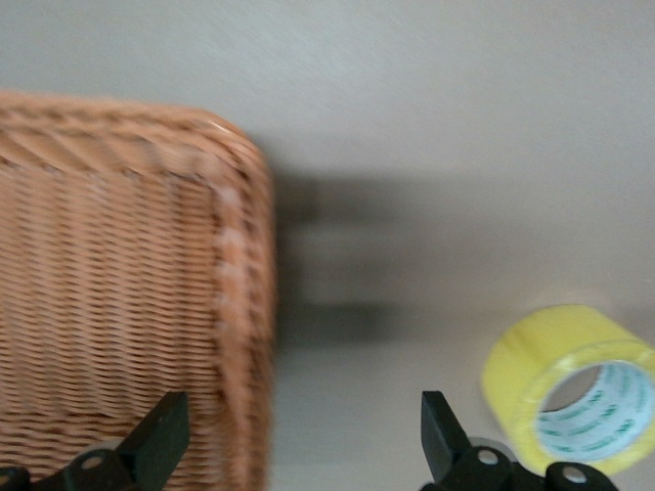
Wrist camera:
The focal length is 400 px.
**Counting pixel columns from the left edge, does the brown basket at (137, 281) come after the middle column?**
no

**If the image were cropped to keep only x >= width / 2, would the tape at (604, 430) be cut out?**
no

